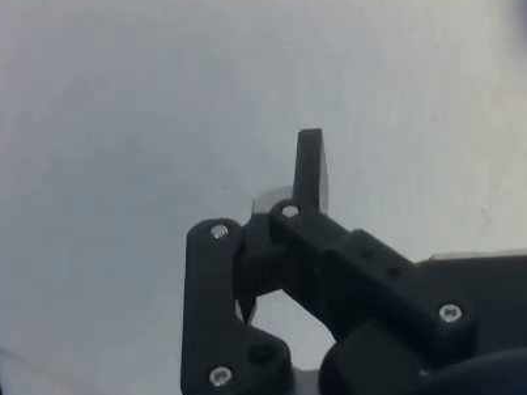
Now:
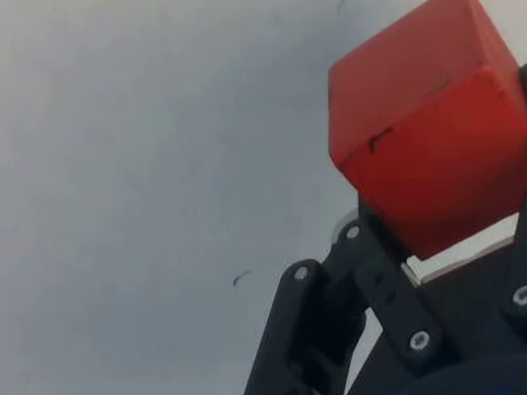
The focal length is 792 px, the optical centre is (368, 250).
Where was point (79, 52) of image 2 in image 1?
[302, 1]
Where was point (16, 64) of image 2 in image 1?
[240, 0]
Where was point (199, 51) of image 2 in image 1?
[408, 22]
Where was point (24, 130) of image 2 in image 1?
[220, 62]
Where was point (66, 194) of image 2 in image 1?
[232, 130]
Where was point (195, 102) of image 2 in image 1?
[385, 67]
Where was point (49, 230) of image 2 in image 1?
[200, 162]
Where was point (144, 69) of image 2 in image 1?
[353, 28]
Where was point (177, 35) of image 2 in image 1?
[395, 4]
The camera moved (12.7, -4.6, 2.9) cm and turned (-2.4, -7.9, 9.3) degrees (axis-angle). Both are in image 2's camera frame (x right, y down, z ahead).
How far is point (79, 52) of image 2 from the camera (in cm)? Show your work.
Match in image 1: (302, 1)
Lens distortion: small
Without the rotation = (302, 1) rotated by (2.4, 7.9, -9.3) degrees = (368, -29)
Disparity in x = 368 - 79 = 289 px
Pixels from centre = 368 - 368 = 0 px
Depth = (focal length * move right - pixels from centre * move ahead) / disparity = (792 * 12.7 - 0 * 2.9) / 289 = (10058.4 - 0) / 289 = 10058.4 / 289 = 34.8 cm
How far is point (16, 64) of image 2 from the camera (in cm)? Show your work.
Match in image 1: (240, 0)
Lens distortion: small
Without the rotation = (240, 0) rotated by (2.4, 7.9, -9.3) degrees = (308, -17)
Disparity in x = 308 - 16 = 292 px
Pixels from centre = 308 - 368 = -60 px
Depth = (focal length * move right - pixels from centre * move ahead) / disparity = (792 * 12.7 - (-60) * 2.9) / 292 = (10058.4 - (-174)) / 292 = 10232.4 / 292 = 35.0 cm
